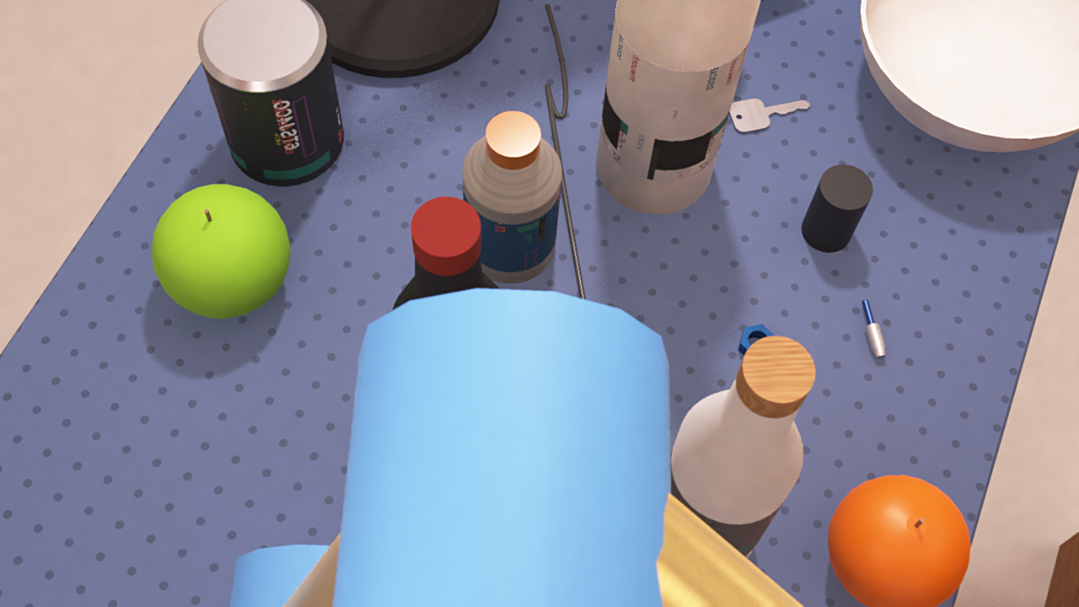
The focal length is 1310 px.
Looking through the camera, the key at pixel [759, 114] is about 870 mm away.
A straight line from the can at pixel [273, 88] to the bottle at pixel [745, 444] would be 346 mm long.
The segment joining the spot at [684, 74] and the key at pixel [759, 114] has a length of 180 mm.
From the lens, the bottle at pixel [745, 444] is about 573 mm away.
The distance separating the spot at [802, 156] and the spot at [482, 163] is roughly 243 mm.
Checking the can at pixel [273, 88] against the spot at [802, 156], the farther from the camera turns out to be the spot at [802, 156].
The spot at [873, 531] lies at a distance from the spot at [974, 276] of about 221 mm.
